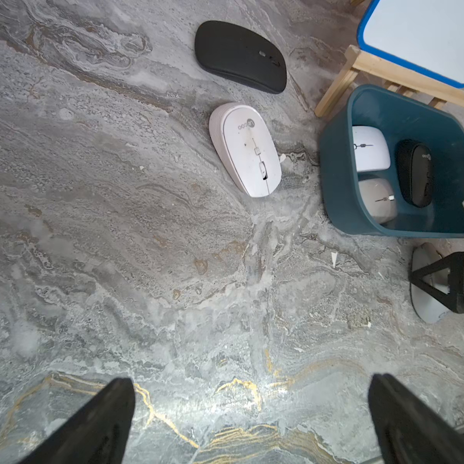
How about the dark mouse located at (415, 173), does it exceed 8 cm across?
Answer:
Nope.
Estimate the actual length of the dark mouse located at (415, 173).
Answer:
Roughly 9.2 cm.
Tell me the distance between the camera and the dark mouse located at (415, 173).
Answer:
Roughly 37.2 cm.
